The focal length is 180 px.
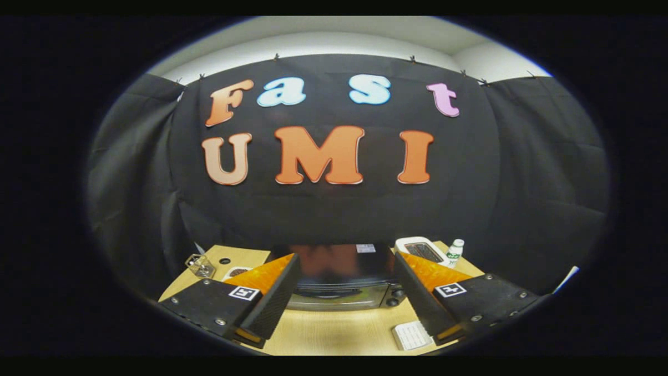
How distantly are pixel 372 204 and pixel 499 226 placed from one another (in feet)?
2.66

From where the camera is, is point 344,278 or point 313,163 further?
point 313,163

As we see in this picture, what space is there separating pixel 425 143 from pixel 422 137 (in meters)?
0.03

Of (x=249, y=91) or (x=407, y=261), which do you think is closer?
(x=407, y=261)

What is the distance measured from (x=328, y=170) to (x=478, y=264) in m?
1.16

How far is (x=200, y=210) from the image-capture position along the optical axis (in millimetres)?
775

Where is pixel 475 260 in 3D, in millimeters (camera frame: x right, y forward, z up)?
(881, 793, -523)

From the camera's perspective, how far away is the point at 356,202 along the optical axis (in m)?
0.73

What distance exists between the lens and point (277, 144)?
0.69 meters

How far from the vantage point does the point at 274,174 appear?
71.8 centimetres

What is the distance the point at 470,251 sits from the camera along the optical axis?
0.79 metres

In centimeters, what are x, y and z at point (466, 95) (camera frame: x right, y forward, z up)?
(68.2, 63.5, 57.4)

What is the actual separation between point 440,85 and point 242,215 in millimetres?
1181

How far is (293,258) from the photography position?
14.1cm

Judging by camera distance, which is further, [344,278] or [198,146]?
[198,146]

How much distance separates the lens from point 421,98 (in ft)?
2.13

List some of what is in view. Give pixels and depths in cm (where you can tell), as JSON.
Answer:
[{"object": "black toaster oven", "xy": [342, 286], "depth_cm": 33.9}, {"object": "small white bottle", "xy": [455, 251], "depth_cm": 47.4}, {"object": "clear glass", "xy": [200, 265]}, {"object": "wooden table", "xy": [330, 330]}, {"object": "white slot toaster", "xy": [422, 250], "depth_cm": 53.0}]

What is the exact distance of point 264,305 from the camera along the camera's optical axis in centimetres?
7.0
